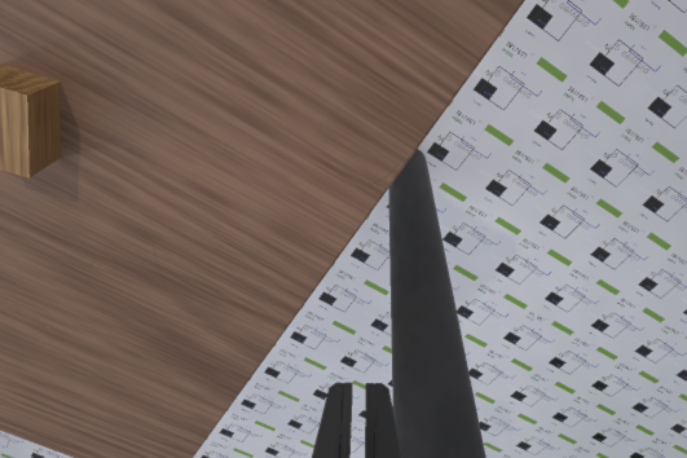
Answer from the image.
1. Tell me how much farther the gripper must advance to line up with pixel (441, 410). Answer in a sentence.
The gripper's remaining advance to be level with pixel (441, 410) is 23.7 cm.
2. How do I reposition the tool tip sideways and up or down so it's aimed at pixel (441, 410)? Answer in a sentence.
Aligning the claw with pixel (441, 410) in the end effector's frame takes 7.5 cm right and 29.9 cm down.
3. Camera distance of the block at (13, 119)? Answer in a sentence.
The camera is separated from the block at (13, 119) by 27.0 cm.
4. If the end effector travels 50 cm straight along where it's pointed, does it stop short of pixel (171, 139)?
No
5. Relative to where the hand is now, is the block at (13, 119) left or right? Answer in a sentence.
Relative to the end effector, the block at (13, 119) falls on the left.
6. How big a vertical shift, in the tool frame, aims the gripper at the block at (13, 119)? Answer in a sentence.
In gripper coordinates, the vertical delta from the gripper's pointing axis to the block at (13, 119) is 1.3 cm up.
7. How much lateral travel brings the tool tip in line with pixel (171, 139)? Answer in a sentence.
Relative to the jaws, the side-to-side position of pixel (171, 139) is 12.1 cm left.
